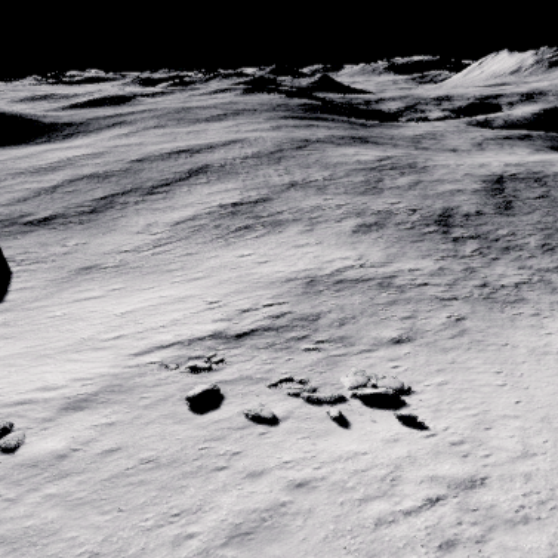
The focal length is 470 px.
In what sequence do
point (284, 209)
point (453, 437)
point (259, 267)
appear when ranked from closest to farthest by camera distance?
1. point (453, 437)
2. point (259, 267)
3. point (284, 209)

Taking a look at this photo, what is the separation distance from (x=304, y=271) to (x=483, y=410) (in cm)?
1835

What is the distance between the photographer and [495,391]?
15979 millimetres

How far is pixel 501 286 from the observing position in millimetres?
28487

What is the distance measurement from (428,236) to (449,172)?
2448 cm

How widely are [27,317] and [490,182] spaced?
48.9 meters

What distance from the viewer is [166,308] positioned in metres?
27.2

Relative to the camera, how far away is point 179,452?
13084 millimetres

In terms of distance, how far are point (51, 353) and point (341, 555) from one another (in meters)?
17.1

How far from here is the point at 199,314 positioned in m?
25.7

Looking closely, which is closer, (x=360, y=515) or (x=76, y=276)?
(x=360, y=515)

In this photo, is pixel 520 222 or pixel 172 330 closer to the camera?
pixel 172 330

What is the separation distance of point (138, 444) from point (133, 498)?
7.88 feet

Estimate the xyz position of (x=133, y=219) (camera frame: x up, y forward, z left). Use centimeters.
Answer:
(695, 5549, 1616)

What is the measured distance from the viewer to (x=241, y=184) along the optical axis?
63650 mm

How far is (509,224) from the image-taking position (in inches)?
1635

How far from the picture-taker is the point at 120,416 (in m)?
15.3

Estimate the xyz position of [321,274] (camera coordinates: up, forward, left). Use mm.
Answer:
(377, 30739, -2915)

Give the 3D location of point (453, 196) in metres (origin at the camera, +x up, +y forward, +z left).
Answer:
(9.25, 50.10, -19.43)

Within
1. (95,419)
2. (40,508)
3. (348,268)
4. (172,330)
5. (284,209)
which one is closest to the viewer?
(40,508)

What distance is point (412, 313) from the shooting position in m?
24.2

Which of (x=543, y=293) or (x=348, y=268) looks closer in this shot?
(x=543, y=293)

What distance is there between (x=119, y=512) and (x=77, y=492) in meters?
1.44
